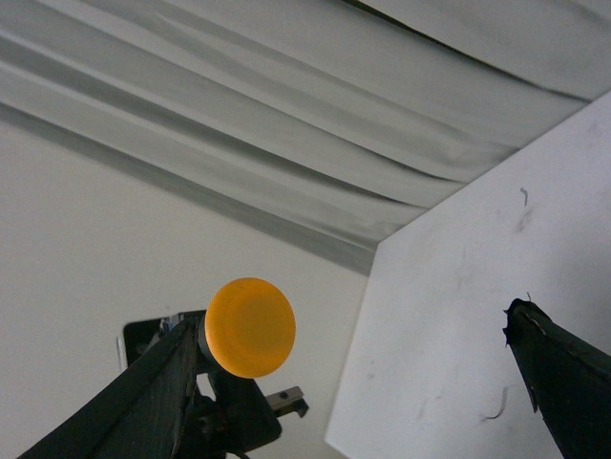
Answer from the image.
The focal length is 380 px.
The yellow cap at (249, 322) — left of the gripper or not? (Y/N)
Y
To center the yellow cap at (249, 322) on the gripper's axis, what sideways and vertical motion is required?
It's 1.2 in left and 1.3 in down in the gripper's frame.
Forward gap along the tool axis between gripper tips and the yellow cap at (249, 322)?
1.3 in in the pointing direction.
